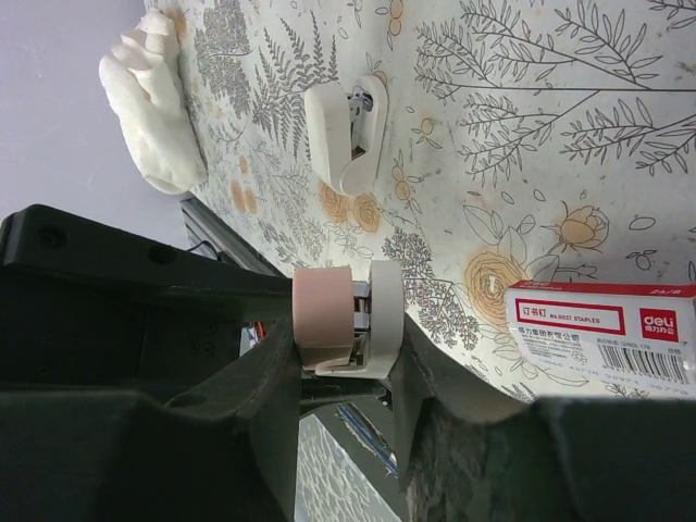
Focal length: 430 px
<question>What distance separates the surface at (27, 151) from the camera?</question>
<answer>About 605 millimeters.</answer>
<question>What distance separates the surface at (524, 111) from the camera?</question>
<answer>About 168 millimeters.</answer>
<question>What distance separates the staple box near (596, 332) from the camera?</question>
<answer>About 148 millimeters.</answer>
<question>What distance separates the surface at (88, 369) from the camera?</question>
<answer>About 146 millimeters.</answer>
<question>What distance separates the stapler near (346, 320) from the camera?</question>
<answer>About 117 millimeters.</answer>
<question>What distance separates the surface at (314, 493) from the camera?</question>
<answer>About 596 millimeters.</answer>
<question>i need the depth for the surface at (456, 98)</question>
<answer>Around 194 millimeters.</answer>
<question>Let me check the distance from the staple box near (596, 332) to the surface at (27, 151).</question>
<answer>They're about 741 millimeters apart.</answer>
